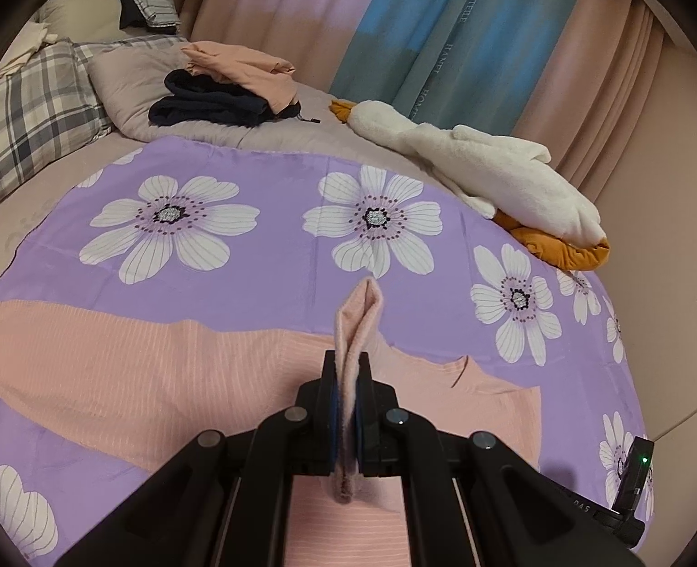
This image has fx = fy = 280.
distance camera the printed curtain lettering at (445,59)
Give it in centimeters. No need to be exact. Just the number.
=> 85
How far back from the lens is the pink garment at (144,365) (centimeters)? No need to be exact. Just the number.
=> 18
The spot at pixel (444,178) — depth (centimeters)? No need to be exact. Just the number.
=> 66
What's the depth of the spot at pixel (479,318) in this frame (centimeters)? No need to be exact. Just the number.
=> 40
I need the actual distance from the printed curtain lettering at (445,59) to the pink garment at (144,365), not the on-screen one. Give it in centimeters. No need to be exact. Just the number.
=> 135
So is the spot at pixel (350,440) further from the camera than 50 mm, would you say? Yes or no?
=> yes
